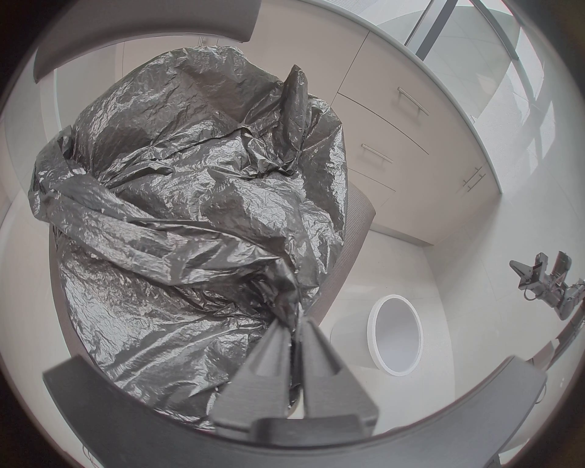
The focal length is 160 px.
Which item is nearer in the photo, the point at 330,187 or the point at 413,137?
the point at 330,187

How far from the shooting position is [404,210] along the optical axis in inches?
28.55

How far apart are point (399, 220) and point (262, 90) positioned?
0.913 meters

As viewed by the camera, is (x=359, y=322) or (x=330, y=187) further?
(x=359, y=322)

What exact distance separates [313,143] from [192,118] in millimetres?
149

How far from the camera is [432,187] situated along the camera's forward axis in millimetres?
592

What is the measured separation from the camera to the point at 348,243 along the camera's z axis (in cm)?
16.3

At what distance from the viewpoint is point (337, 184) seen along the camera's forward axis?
158mm

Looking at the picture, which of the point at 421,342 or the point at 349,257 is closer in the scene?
the point at 349,257

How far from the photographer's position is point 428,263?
1.035 meters

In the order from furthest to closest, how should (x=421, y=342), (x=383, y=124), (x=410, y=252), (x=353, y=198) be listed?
1. (x=410, y=252)
2. (x=383, y=124)
3. (x=421, y=342)
4. (x=353, y=198)

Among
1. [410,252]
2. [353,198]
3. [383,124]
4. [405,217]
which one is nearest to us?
[353,198]

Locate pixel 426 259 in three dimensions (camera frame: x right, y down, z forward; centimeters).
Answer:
(112.2, 20.8, 106.3)

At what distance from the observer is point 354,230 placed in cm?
17.8

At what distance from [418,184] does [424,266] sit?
80.7 cm

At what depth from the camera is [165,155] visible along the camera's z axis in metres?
0.115

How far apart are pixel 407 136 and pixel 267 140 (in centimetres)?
56.7

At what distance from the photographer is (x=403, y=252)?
99.8cm

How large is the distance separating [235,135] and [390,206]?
2.595ft

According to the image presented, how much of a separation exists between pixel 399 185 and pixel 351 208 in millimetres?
608

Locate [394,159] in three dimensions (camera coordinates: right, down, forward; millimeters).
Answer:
(399, -295, 513)

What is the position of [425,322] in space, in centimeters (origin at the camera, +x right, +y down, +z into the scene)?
(82.9, 54.3, 70.9)

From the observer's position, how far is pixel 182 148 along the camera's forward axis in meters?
0.128
